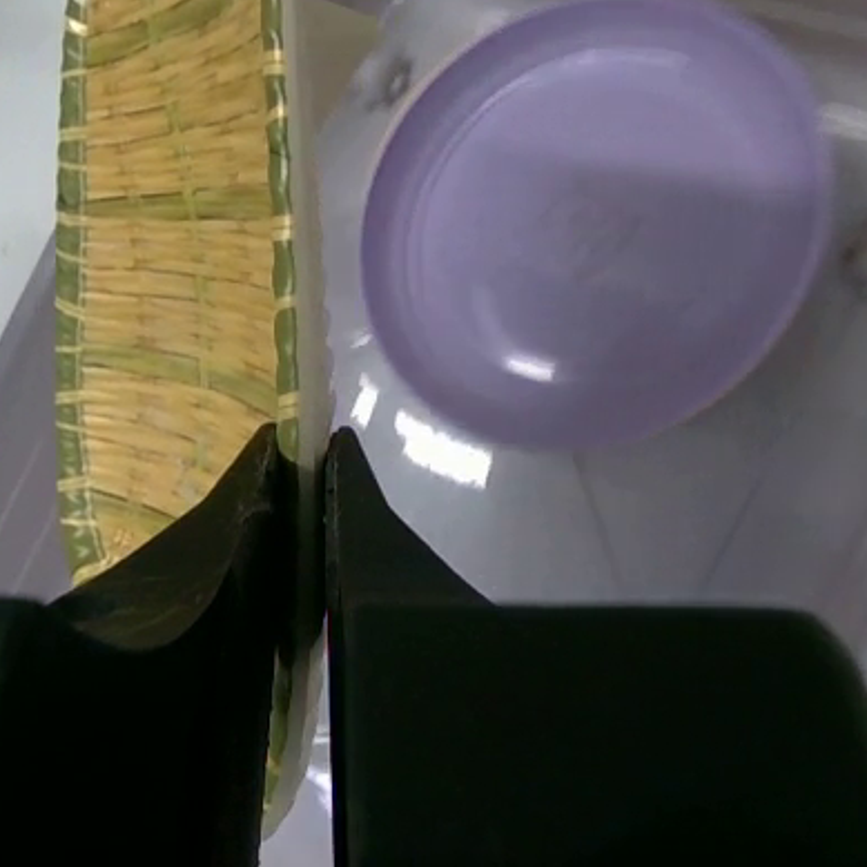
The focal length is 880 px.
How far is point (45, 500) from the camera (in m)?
0.485
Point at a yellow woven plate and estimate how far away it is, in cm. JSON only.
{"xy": [168, 203], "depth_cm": 22.7}
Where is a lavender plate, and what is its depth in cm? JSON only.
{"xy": [602, 215], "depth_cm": 37.1}
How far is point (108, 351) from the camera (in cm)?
25.5
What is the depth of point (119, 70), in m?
0.232
